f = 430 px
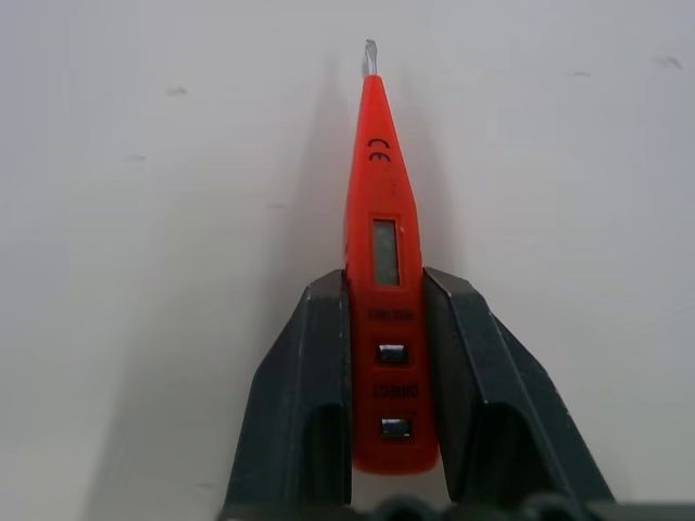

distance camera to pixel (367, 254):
0.088 meters
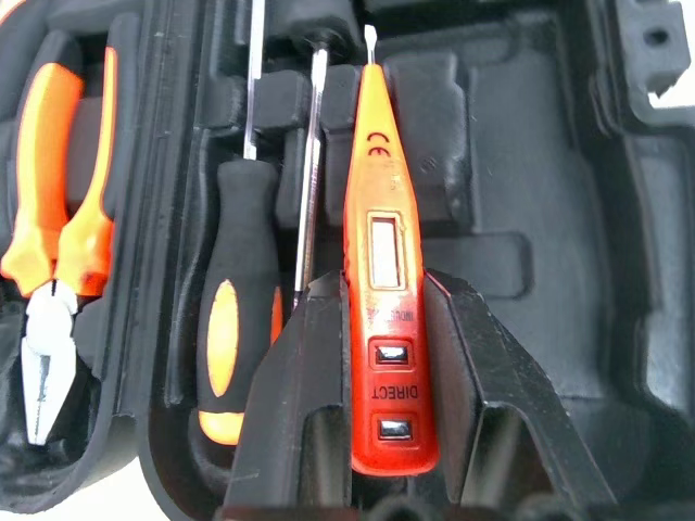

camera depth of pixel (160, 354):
0.118 meters
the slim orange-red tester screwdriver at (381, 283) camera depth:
0.087 meters
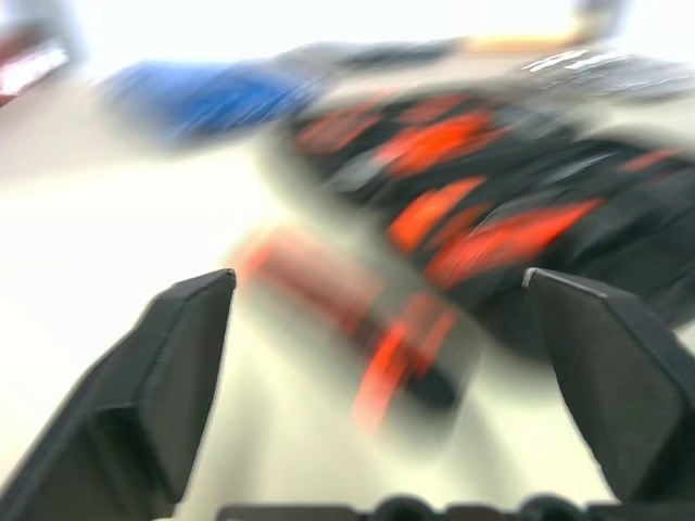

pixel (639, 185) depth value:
0.250 meters
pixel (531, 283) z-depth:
0.104 meters
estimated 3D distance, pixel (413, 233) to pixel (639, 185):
0.148 meters
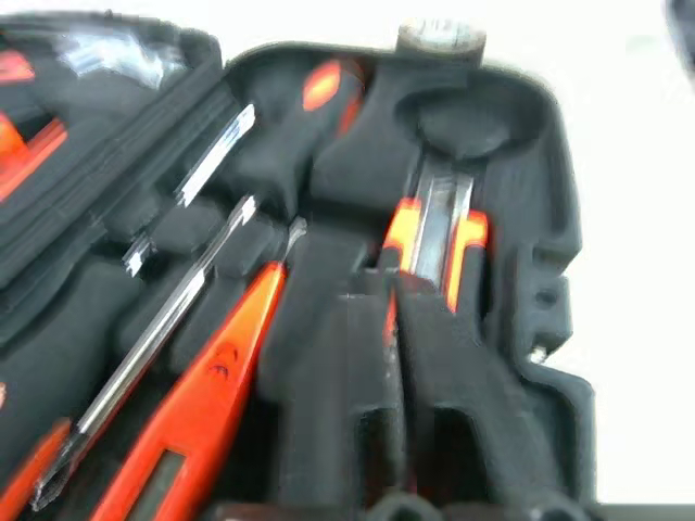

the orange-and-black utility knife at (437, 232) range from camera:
0.126 meters
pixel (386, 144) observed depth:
0.157 meters
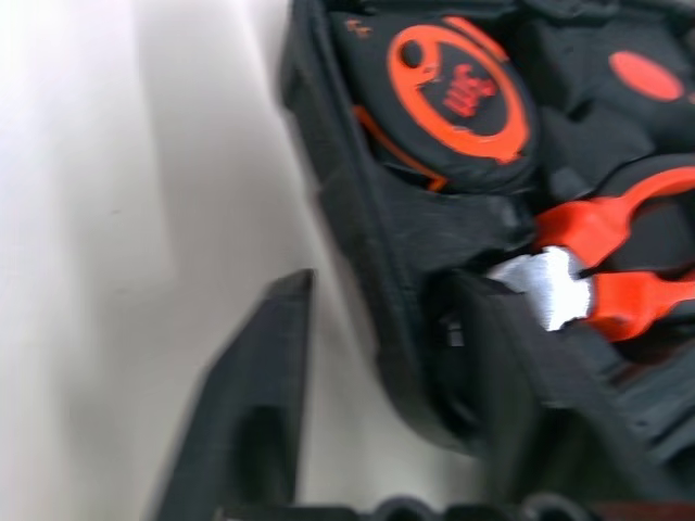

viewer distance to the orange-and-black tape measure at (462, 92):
0.117 meters
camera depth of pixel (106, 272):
0.100 meters
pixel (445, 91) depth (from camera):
0.116 meters
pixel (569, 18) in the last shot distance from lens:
0.147 meters
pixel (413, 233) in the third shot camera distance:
0.213 meters
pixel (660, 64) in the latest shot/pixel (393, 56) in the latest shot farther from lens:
Pixel (660, 64) in the latest shot
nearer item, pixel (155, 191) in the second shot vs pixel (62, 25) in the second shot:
Pixel (155, 191) in the second shot
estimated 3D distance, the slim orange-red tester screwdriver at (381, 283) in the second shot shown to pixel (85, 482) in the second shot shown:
0.104 meters
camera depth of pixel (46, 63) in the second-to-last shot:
0.195 meters
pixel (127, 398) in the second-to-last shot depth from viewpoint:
0.102 meters
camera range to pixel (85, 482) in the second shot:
0.119 meters
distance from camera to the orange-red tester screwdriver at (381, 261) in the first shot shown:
0.088 meters
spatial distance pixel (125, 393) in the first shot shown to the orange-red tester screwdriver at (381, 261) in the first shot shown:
0.062 meters
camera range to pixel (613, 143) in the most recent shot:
0.139 meters
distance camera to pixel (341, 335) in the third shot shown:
0.175 meters
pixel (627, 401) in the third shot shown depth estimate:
0.068 meters
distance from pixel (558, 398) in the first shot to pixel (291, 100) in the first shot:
0.112 meters
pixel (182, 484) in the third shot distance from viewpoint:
0.070 meters
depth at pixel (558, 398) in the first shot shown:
0.061 meters
